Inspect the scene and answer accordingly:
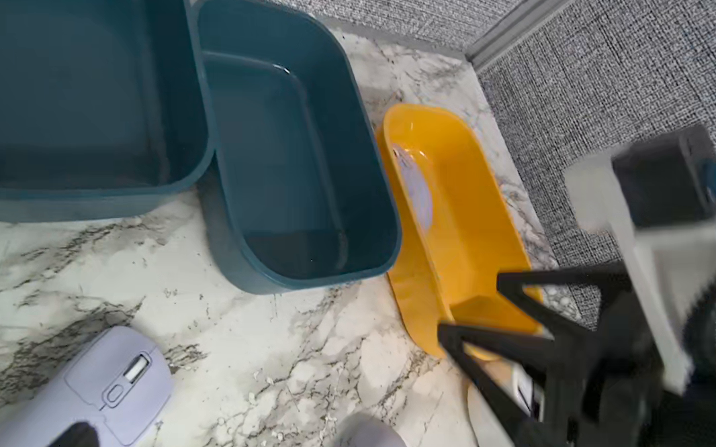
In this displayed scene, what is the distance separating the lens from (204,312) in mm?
315

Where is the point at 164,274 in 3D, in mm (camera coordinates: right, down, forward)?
(-137, 33, 303)

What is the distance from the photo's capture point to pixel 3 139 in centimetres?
25.6

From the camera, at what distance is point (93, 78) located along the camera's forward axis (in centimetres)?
30.6

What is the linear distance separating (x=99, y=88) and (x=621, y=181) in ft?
1.066

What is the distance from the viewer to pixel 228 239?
28.8 centimetres

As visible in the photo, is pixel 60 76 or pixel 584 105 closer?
pixel 60 76

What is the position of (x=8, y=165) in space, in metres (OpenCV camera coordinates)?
(-0.219, -0.034, 0.253)

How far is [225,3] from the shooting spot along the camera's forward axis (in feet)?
1.149

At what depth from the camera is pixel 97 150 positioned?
11.53 inches

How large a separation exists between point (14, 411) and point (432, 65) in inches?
24.14

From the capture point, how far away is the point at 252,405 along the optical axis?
31.8cm

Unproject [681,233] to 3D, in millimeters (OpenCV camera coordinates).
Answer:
(116, 2, 184)

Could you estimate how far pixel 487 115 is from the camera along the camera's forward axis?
0.716m

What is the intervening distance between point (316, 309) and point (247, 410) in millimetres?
95

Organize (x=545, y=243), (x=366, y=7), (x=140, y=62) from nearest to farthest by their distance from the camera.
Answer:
1. (x=140, y=62)
2. (x=366, y=7)
3. (x=545, y=243)

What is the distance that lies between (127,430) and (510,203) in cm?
54.6

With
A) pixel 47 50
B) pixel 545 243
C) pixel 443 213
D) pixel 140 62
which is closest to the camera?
pixel 47 50

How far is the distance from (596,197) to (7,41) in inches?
14.17

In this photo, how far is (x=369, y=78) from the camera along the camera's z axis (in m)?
0.552

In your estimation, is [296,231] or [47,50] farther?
[296,231]

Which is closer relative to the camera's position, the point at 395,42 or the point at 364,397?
the point at 364,397

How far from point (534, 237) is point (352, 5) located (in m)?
0.387
